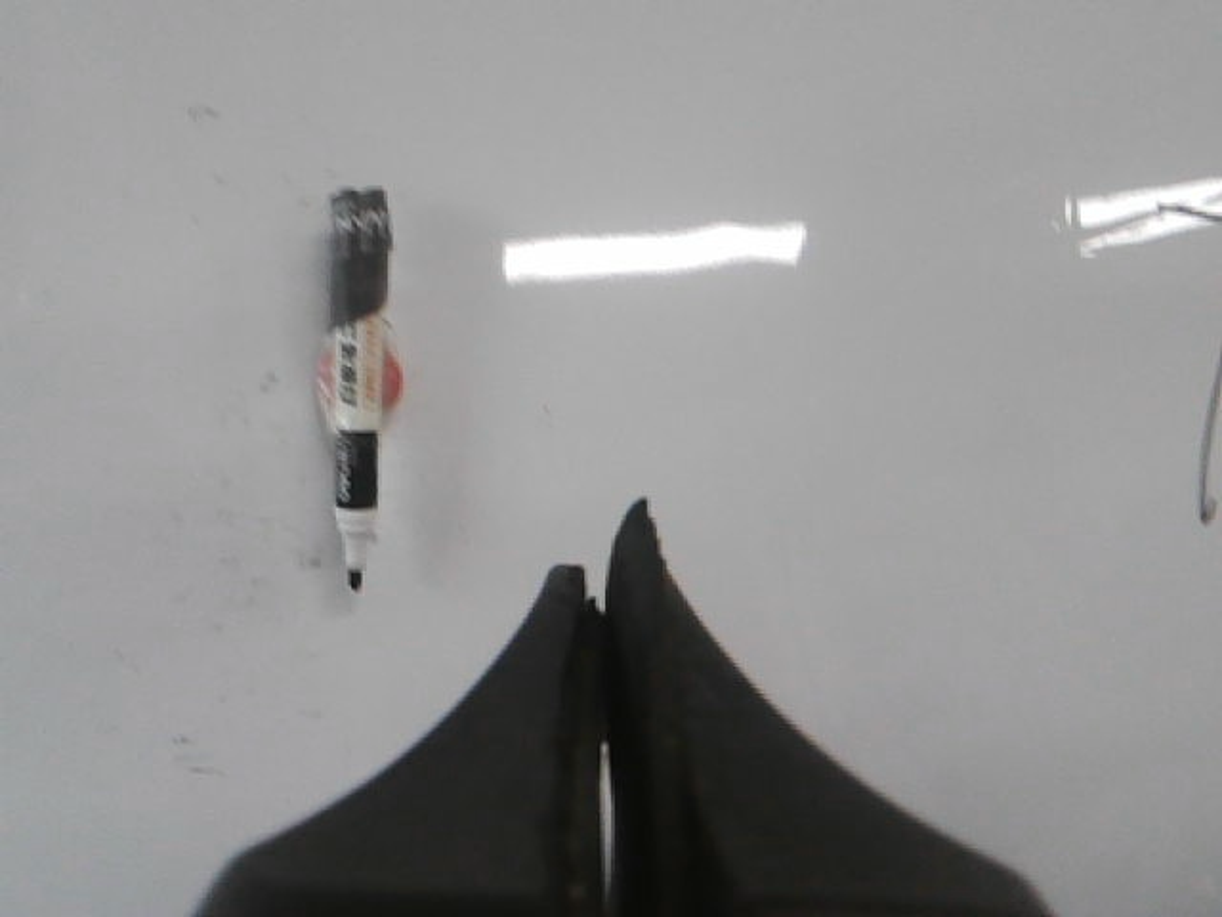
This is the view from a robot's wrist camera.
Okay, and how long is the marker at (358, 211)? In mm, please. 140 mm
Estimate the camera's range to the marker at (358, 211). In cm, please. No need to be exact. 31 cm
